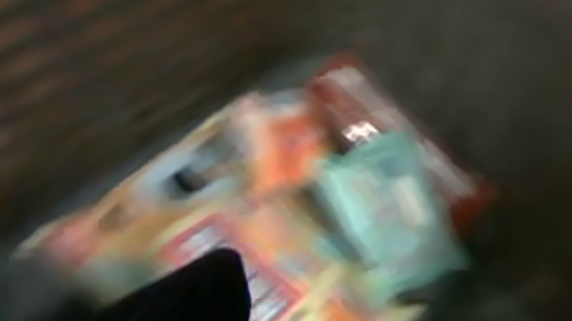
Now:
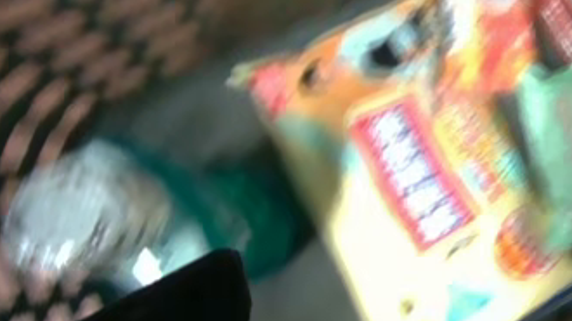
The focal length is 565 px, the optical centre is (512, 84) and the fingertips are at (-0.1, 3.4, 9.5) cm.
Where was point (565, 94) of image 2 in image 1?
[360, 170]
